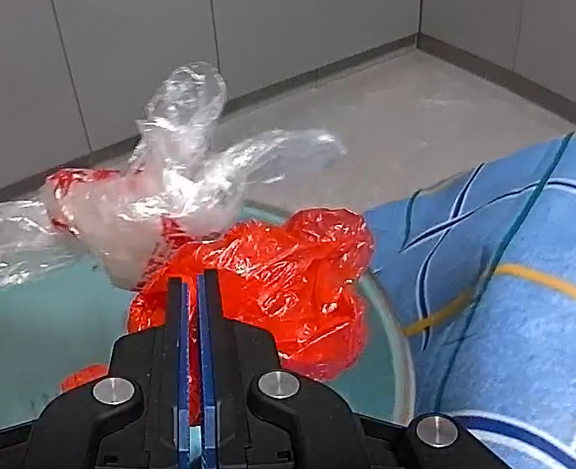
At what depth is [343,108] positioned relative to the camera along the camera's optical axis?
1488 millimetres

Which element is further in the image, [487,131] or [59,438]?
[487,131]

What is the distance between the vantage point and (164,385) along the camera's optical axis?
0.086 m

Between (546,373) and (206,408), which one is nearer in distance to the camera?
(206,408)

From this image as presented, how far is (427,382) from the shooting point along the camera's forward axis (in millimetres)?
219

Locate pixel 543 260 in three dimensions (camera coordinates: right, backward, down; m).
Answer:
(0.125, -0.226, 0.016)

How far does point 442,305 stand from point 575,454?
0.136 m

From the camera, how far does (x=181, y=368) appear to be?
9.1 cm

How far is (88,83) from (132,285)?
1.067m

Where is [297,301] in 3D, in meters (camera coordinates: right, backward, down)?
(0.003, -0.138, 0.018)

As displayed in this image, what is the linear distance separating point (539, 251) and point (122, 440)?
0.218 meters

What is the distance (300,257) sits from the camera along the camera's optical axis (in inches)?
5.73

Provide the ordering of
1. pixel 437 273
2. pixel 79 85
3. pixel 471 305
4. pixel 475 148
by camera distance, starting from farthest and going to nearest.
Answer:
pixel 475 148 → pixel 79 85 → pixel 437 273 → pixel 471 305

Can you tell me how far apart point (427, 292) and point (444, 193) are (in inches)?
4.66

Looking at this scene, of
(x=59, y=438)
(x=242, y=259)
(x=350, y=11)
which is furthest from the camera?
(x=350, y=11)

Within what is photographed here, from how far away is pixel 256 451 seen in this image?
74mm

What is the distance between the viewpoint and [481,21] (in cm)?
148.6

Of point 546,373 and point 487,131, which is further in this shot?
point 487,131

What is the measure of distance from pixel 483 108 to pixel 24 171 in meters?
1.326

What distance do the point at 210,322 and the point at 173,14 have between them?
1173mm

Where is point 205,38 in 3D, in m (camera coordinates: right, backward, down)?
(-0.201, -1.213, -0.493)

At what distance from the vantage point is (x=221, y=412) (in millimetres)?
81

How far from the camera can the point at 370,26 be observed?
5.100ft
